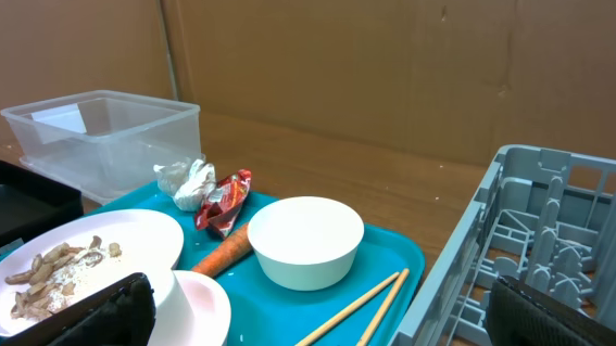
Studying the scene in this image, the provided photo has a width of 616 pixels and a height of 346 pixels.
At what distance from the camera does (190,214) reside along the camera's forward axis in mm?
484

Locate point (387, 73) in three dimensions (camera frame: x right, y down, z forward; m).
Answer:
(0.144, -0.181, 0.631)

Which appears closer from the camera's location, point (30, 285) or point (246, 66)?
point (30, 285)

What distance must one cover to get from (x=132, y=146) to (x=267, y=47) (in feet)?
1.299

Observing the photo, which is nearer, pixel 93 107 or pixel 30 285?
pixel 30 285

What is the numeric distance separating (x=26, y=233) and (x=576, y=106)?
727mm

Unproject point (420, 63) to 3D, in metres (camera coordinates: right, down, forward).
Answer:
(0.192, -0.187, 0.588)

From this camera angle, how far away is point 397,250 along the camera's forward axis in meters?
0.397

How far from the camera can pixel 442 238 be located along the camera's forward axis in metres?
0.424

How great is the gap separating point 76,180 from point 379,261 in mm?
480

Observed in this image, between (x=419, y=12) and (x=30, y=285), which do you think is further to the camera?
(x=419, y=12)

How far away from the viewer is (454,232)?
26.2cm

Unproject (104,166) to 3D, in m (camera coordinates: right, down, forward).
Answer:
(-0.278, -0.009, 0.490)

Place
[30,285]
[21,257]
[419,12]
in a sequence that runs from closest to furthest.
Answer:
[30,285]
[21,257]
[419,12]

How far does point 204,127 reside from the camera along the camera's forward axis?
0.843 meters

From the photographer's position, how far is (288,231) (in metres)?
0.409

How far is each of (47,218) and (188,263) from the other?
193 mm

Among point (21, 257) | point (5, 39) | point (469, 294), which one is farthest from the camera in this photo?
point (5, 39)

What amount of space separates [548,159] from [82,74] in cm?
98.2

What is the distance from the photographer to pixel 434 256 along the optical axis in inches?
15.47

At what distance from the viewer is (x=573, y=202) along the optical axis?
15.27 inches

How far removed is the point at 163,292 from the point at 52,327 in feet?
0.611

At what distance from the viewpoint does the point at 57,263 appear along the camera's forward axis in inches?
14.98
